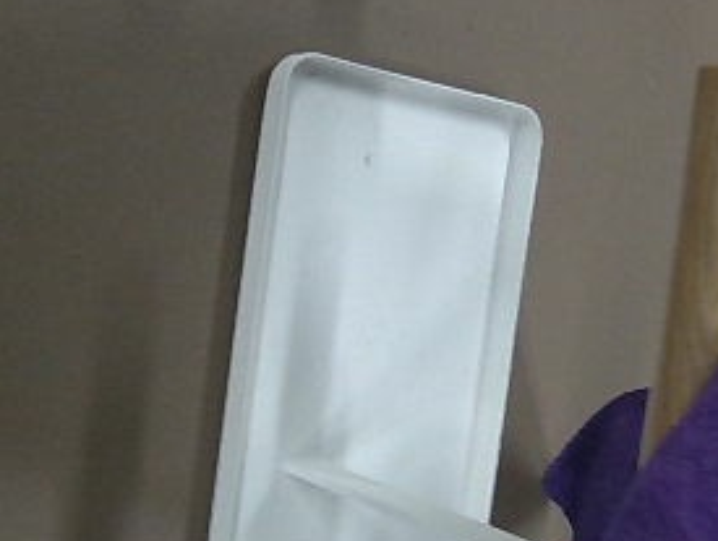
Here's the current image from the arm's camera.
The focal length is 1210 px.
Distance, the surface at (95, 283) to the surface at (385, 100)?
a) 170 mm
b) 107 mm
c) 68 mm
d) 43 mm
b) 107 mm
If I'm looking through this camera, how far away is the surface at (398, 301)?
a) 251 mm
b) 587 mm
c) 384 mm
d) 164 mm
c) 384 mm
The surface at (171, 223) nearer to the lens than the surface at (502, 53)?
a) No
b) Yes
b) Yes
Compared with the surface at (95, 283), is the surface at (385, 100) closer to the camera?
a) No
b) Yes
a) No
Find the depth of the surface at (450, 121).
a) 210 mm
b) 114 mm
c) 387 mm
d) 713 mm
c) 387 mm
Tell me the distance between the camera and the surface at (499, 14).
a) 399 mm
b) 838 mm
a) 399 mm
